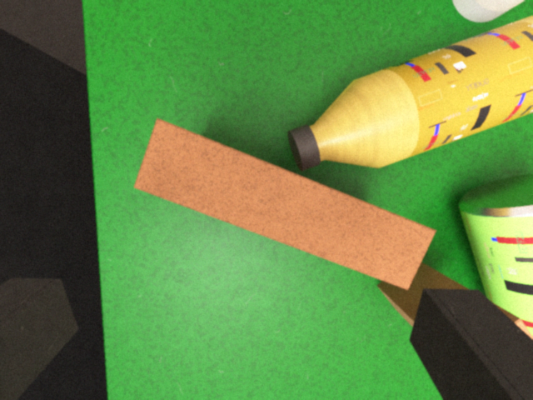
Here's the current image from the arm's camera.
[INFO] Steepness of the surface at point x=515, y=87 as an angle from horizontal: 17 degrees
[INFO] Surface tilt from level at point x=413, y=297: 90 degrees
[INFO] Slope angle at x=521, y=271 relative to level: 59 degrees
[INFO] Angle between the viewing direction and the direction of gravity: 8 degrees
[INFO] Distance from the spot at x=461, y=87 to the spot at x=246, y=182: 14cm
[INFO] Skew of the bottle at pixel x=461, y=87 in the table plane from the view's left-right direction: 20 degrees
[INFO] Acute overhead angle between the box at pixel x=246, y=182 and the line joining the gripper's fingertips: 21 degrees
